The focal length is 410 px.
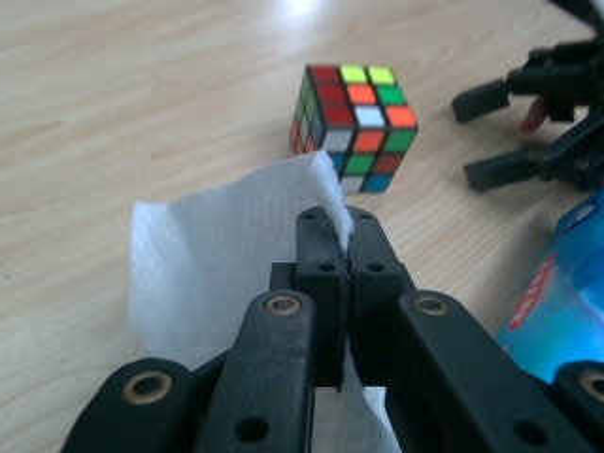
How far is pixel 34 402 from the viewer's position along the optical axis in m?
0.169

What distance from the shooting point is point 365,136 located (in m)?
0.226

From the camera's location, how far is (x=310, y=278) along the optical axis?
80 mm

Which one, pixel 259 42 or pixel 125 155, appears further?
pixel 259 42

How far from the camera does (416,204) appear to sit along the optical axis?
274 millimetres

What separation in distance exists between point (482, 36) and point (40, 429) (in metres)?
0.483

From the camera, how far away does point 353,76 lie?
245 mm

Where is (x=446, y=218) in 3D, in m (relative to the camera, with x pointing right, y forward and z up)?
(0.095, 0.273, 0.006)

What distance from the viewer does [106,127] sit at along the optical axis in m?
0.261

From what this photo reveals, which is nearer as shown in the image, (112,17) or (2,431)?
(2,431)

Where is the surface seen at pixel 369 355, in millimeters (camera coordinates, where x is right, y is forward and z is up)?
(13, 82, -26)

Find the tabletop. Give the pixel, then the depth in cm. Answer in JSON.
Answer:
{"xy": [36, 142], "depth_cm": 24.4}

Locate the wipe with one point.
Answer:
[225,255]

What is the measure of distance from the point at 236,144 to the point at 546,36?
1.288 ft

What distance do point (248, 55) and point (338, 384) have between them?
306 mm

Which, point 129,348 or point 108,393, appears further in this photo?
point 129,348

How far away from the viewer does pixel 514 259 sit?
0.264 meters

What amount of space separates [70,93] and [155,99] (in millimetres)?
55

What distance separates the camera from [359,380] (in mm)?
83
